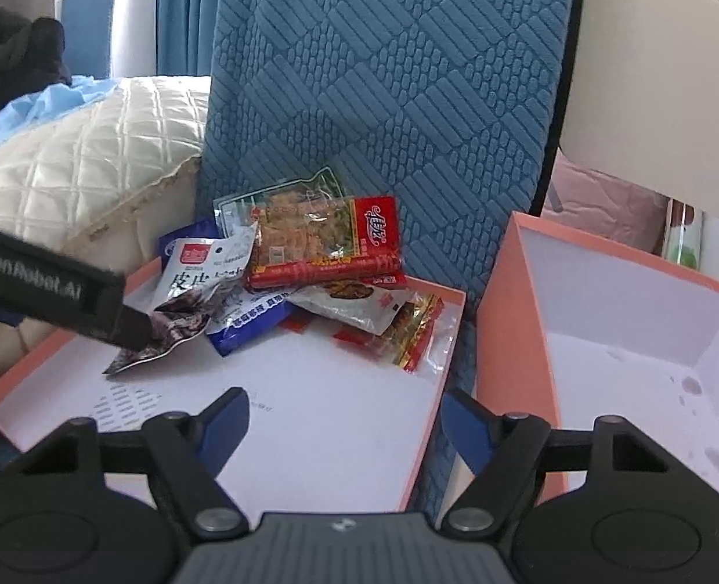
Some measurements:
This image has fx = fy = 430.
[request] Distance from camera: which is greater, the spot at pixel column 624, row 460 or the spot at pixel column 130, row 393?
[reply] the spot at pixel column 130, row 393
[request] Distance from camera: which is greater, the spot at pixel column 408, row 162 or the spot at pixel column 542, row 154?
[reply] the spot at pixel column 408, row 162
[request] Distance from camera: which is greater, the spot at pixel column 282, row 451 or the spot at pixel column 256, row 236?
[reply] the spot at pixel column 256, row 236
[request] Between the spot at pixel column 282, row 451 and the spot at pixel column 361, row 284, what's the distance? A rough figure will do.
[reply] 21 cm
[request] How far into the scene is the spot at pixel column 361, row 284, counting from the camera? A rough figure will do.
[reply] 47 cm
